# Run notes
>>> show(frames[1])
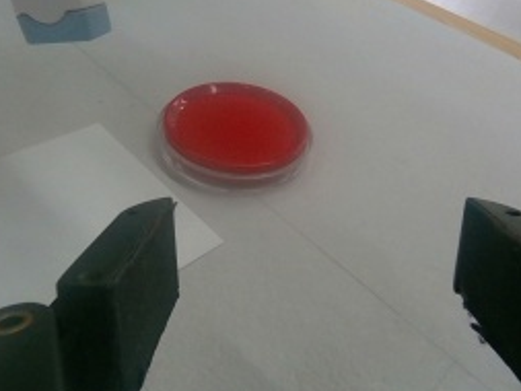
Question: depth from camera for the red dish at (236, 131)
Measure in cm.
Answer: 23.3 centimeters

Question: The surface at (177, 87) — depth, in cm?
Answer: 27.7 centimeters

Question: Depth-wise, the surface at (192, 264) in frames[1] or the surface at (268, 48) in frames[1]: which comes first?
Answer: the surface at (192, 264) in frames[1]

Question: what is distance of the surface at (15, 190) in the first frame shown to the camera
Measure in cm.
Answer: 20.3 centimeters

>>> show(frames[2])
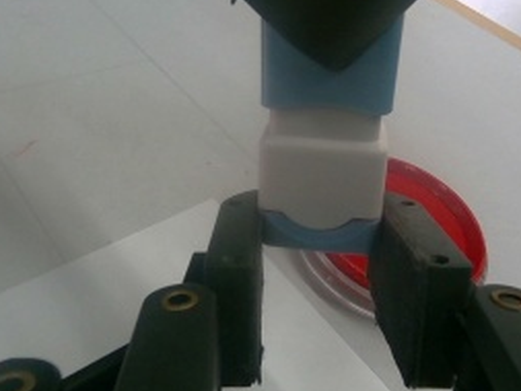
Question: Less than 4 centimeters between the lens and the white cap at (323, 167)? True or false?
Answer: false

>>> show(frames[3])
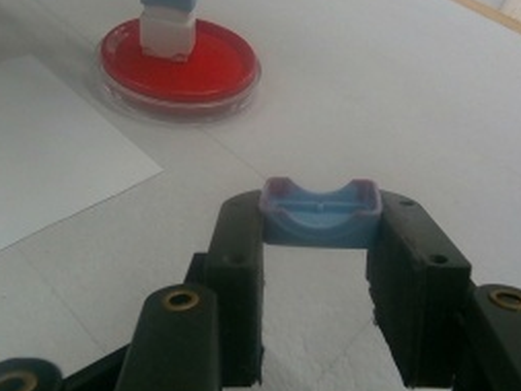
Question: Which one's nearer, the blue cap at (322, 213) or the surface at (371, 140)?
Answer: the blue cap at (322, 213)

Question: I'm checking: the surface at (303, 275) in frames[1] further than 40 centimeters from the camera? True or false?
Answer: false

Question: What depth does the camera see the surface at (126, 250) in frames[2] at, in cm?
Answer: 16.1 centimeters

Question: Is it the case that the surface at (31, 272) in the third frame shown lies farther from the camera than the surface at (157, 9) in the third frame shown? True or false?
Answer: false

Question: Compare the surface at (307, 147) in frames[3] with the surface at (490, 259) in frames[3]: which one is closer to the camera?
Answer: the surface at (490, 259) in frames[3]

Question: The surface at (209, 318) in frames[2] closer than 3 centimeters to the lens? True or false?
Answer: false

